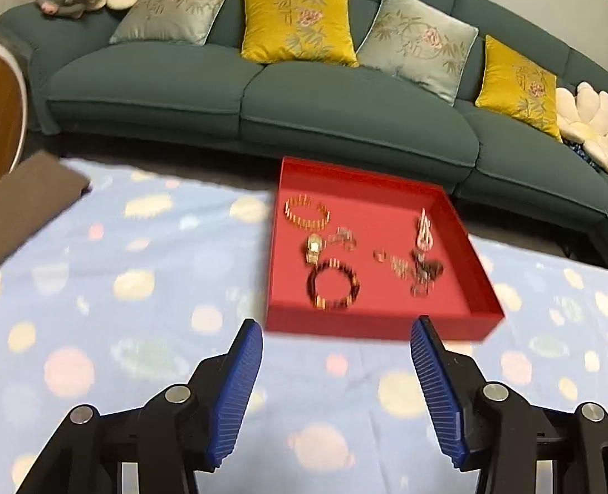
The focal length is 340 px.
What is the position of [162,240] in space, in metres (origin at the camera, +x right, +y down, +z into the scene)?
(-0.161, -0.007, 0.371)

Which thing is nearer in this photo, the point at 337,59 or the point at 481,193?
the point at 481,193

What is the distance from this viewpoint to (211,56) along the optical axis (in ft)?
3.193

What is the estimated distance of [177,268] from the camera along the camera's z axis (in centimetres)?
34.9

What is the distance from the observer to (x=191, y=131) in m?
0.932

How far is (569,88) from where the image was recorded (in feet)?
4.045

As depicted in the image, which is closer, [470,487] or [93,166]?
[470,487]

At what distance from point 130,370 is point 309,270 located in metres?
0.215

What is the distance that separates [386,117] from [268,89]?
34.1 centimetres

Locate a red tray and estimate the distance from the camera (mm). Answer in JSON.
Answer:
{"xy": [465, 246], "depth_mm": 403}

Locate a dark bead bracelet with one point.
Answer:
[334,288]

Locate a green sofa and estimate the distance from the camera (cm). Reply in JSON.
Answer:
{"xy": [337, 118], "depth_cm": 88.7}

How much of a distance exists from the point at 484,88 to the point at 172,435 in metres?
1.489

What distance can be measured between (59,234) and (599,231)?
161.0cm

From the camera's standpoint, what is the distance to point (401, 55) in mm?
1107

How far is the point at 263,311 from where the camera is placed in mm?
332

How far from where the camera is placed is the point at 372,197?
0.492 meters

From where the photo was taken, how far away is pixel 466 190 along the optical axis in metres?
1.020

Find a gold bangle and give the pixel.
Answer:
(307, 210)

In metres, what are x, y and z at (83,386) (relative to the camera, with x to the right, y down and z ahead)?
(-0.189, 0.117, 0.232)

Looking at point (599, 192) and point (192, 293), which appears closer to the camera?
point (192, 293)

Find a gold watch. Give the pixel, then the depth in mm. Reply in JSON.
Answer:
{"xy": [313, 250], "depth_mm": 383}
